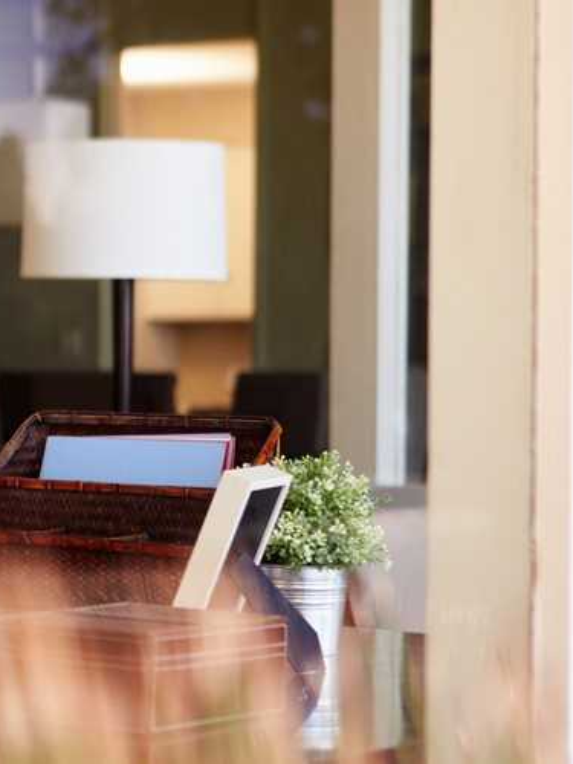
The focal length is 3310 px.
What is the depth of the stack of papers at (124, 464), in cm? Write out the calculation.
Edges: (40, 461), (232, 460)
Actual span ≈ 20.8 cm
Apparent span = √((232 − 40)² + (461 − 460)²) = 192 px
Depth = focal length × actual span ÷ apparent span = 3310 × 20.8 ÷ 192 = 358.6 cm
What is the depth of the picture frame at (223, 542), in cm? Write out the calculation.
Edges: (262, 465), (204, 610)
Actual span ≈ 15.5 cm
Apparent span = √((262 − 204)² + (610 − 465)²) = 156 px
Depth = focal length × actual span ÷ apparent span = 3310 × 15.5 ÷ 156 = 328.9 cm
